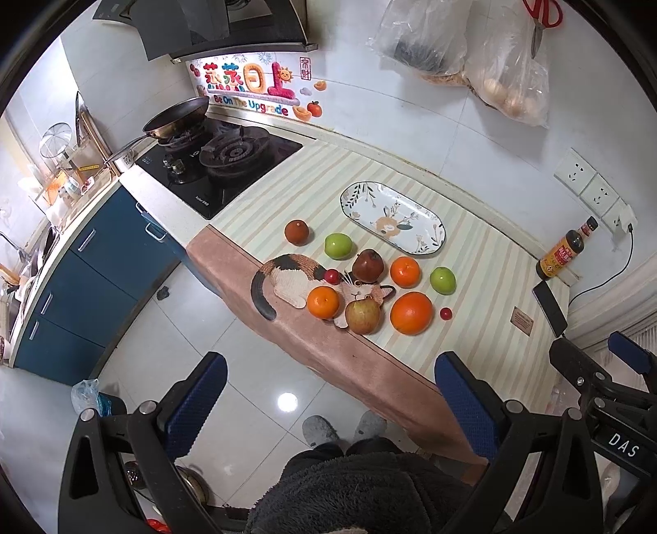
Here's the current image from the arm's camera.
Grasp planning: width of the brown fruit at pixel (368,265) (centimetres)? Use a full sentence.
The real-world width of the brown fruit at pixel (368,265) is close to 6.0 cm.
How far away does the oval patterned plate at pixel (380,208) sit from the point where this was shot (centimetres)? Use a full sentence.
The range from the camera to the oval patterned plate at pixel (380,208) is 62.1 cm.
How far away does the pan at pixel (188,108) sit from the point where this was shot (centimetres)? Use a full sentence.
Along the camera's viewing axis, the pan at pixel (188,108) is 79.5 cm out.
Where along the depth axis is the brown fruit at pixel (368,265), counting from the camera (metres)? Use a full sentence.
The distance from the camera to the brown fruit at pixel (368,265) is 0.489 m.
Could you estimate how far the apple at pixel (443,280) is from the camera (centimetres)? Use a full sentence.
The distance from the camera to the apple at pixel (443,280) is 48.6 cm.
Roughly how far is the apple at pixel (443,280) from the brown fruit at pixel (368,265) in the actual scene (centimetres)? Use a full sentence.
The real-world distance between the apple at pixel (443,280) and the brown fruit at pixel (368,265) is approximately 16.3 cm.
